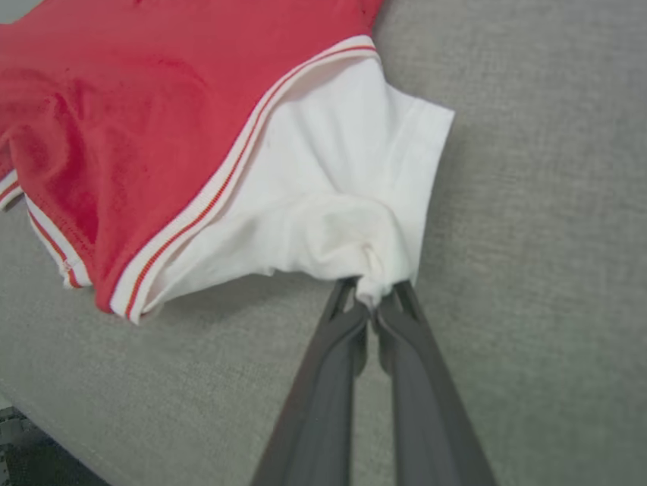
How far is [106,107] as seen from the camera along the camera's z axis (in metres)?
0.223

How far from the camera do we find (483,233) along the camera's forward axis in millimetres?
134

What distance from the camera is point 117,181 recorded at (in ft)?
0.661

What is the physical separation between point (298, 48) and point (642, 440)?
8.54 inches

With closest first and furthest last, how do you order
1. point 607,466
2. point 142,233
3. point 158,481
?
point 607,466 < point 158,481 < point 142,233

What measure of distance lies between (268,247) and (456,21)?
5.75 inches

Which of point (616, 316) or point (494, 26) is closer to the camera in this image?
point (616, 316)

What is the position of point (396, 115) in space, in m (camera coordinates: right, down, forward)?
(0.031, -0.054, 0.154)

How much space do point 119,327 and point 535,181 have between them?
0.652ft

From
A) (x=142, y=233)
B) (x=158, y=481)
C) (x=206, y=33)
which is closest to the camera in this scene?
(x=158, y=481)

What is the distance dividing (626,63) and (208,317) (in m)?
0.215

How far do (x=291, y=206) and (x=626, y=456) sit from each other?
0.133 metres

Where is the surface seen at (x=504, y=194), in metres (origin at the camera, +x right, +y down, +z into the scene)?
(0.070, -0.019, 0.137)

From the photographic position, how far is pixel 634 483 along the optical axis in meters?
0.094

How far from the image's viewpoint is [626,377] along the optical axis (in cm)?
10.4

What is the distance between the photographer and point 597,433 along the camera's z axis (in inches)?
4.01

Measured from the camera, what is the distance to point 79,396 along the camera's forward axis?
185 millimetres

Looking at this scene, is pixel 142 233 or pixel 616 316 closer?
pixel 616 316

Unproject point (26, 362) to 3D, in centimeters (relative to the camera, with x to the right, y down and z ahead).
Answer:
(-15.2, 6.1, 20.2)

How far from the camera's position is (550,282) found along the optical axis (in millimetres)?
121

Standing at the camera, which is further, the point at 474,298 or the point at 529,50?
the point at 529,50

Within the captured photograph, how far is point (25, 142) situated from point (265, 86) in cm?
15.0

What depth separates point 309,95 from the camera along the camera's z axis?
0.175 m
